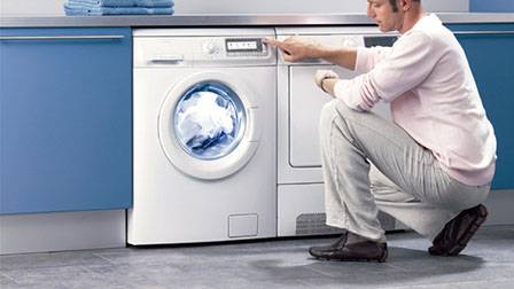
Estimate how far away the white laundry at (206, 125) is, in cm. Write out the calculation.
Opposite edges: (206, 90), (206, 159)
Physical size ≈ 25.4 cm
Apparent size = 159 - 90 = 69 px
Focal length ≈ 1210 px
Distance = focal length × physical size / apparent size = 1210 × 25.4 / 69 = 445.4 cm
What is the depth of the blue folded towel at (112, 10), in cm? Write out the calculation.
Opposite edges: (64, 9), (174, 9)
Physical size ≈ 40.4 cm
Apparent size = 174 - 64 = 110 px
Distance = focal length × physical size / apparent size = 1210 × 40.4 / 110 = 444.4 cm
